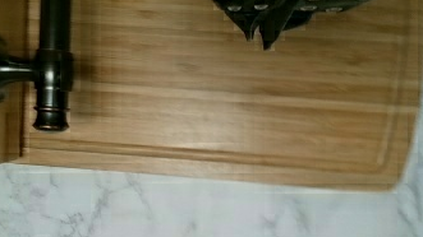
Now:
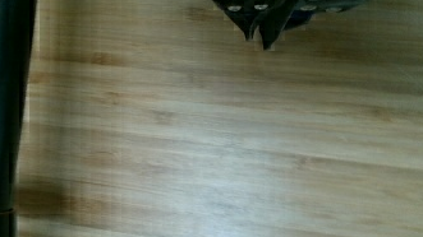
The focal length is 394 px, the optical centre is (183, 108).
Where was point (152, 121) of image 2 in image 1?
[142, 17]
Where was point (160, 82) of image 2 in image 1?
out of view
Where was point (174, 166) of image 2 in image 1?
[157, 44]
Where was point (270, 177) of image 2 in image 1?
[214, 47]
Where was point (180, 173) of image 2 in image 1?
[161, 48]
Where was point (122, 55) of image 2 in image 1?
out of view
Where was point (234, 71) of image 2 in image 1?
out of view
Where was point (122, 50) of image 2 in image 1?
out of view
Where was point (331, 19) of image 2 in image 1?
out of view
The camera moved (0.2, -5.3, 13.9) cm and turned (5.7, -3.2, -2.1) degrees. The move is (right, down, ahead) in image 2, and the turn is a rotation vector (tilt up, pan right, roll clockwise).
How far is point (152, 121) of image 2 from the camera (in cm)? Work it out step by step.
Match in image 1: (142, 17)
Lens distortion: small
With the camera's turn undone = (142, 17) rotated by (-5.7, 3.2, 2.1) degrees = (167, 57)
Shift in y = 57 - 121 = -64 px
Pixels from centre = 57 - 108 = -51 px
Depth = (focal length * move down - pixels from centre * move ahead) / shift = (394 * (-5.3) - (-51) * 13.9) / (-64) = (-2088.2 - (-708.9)) / (-64) = -1379.3 / (-64) = 21.6 cm
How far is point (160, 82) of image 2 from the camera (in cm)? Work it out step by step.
Match in image 1: out of view, so can't triangulate
Depth: about 21.3 cm
